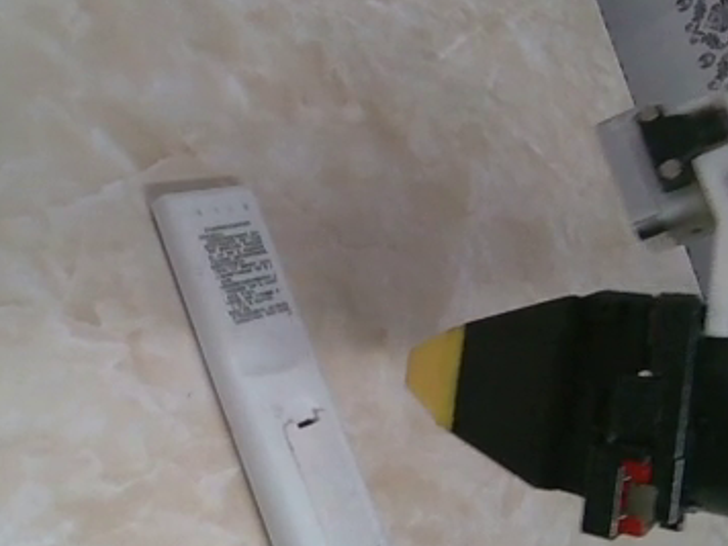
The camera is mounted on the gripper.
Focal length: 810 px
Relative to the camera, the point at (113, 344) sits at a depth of 30.0 centimetres.
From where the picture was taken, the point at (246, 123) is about 39.0 centimetres away.
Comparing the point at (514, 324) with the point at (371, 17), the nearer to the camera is the point at (514, 324).
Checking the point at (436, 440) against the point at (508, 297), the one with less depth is the point at (436, 440).
